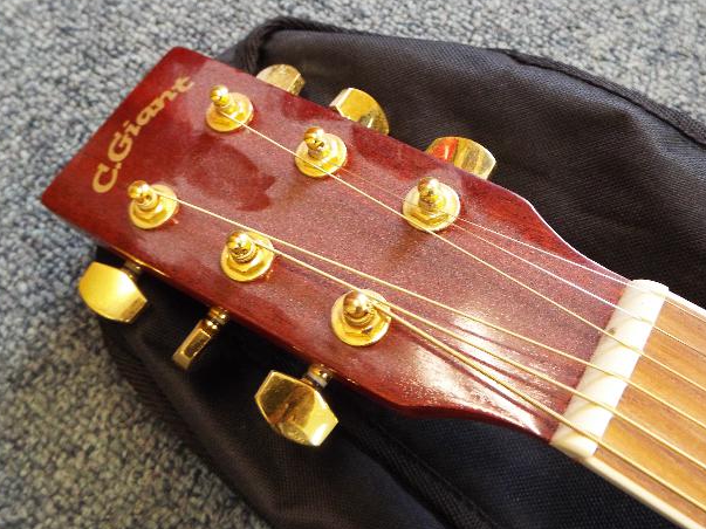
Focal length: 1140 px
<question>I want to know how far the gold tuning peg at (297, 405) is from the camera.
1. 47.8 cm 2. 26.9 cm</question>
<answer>2.</answer>
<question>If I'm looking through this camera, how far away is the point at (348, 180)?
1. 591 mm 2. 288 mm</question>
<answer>2.</answer>
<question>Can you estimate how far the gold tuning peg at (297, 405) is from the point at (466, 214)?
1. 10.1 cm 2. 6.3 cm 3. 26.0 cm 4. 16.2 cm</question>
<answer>2.</answer>
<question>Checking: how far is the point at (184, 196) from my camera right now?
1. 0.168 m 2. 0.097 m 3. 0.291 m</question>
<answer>3.</answer>
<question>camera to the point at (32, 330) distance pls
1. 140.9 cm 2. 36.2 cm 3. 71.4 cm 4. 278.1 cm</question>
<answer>2.</answer>
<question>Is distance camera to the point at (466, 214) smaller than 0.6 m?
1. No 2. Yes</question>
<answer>2.</answer>
